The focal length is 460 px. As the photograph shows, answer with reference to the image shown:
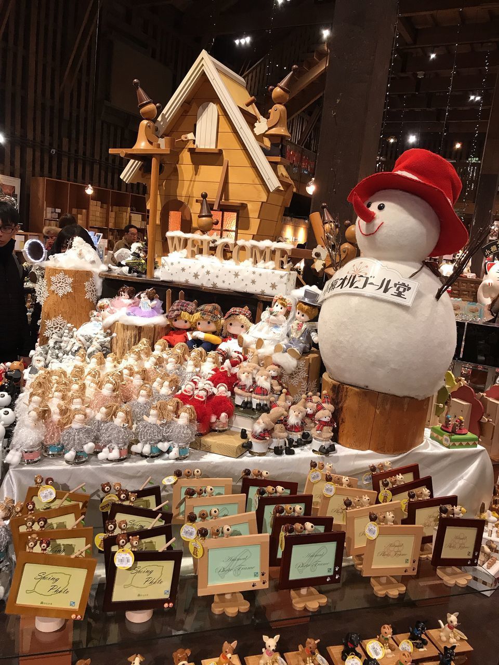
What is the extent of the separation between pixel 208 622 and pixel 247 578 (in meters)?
0.16

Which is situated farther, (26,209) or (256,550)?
(26,209)

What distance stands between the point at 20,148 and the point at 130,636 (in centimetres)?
750

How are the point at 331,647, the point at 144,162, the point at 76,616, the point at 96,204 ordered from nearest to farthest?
the point at 76,616 → the point at 331,647 → the point at 144,162 → the point at 96,204

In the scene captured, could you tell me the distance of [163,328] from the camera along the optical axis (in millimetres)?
2514

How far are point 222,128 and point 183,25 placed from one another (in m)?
6.94

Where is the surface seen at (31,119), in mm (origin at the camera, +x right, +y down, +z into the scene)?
(-3335, -3263, 7086)

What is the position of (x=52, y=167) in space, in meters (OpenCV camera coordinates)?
(-3.22, -2.70, 7.55)

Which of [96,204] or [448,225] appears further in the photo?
[96,204]

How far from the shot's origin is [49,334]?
2.59m

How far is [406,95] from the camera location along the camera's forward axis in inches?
321

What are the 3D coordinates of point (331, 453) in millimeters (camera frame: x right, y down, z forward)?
(328, 483, 1839)

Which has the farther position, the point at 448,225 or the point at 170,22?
the point at 170,22

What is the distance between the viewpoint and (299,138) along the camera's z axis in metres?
9.87

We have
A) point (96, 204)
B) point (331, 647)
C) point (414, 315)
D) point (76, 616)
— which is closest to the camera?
point (76, 616)

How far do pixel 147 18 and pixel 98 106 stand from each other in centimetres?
177

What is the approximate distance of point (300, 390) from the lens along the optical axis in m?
2.15

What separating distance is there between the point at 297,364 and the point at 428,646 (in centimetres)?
111

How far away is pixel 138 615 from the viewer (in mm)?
1231

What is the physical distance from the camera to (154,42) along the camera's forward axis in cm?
840

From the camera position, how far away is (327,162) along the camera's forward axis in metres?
3.10

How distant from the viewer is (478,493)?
220 centimetres

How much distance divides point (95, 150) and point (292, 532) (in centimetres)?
844
